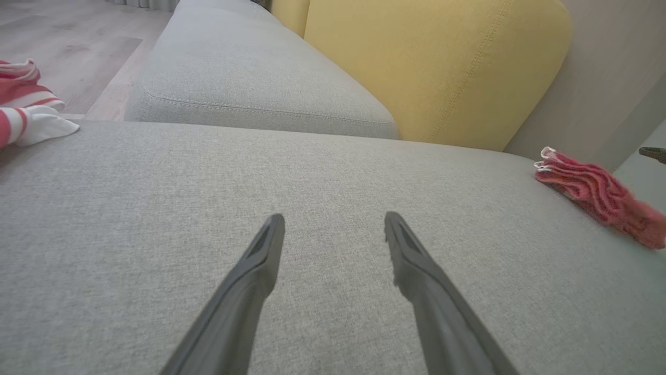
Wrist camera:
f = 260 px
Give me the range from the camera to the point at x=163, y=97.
405 mm from the camera.

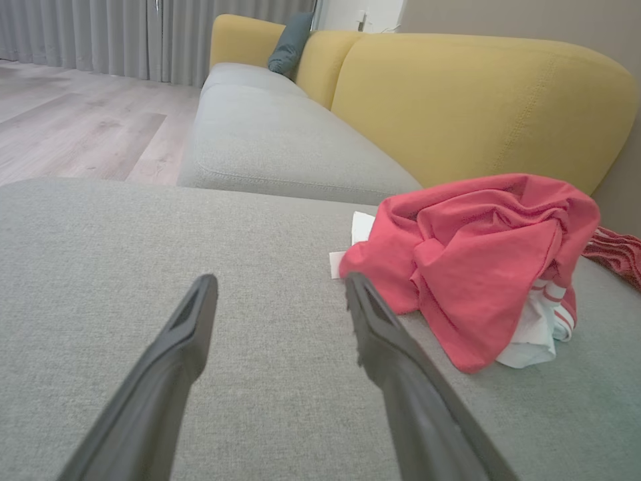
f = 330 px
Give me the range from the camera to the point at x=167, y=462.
60 mm from the camera.

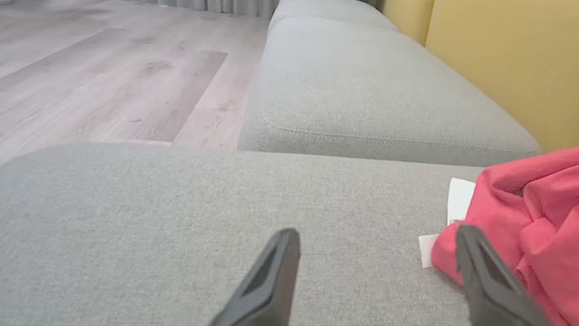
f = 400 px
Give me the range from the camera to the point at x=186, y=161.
447 mm from the camera.

